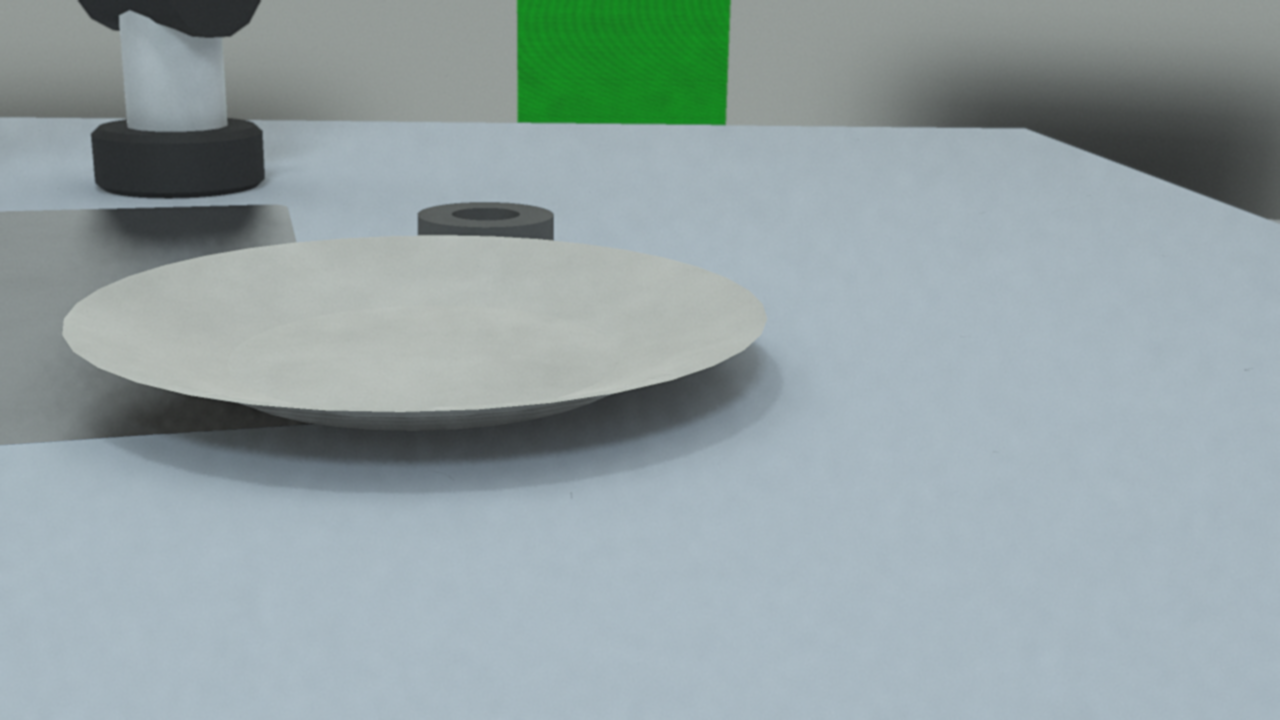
Find the real distance, not the image one, between the spot at (50,374) and the plate at (415,328). Round it. Spell it out.
=> thirteen centimetres
If I'm looking through this camera, how far away is the plate at (415,328)? Round it. Spell it out.
=> fifty-three centimetres
What is the depth separation between the spot at (926,708) and the spot at (606,47), the farther of the two? Round it. Spell it out.
=> three hundred thirty-seven centimetres
Distance of the spot at (926,708) relative to the spot at (346,324)? Round it. Spell it out.
=> thirty-one centimetres
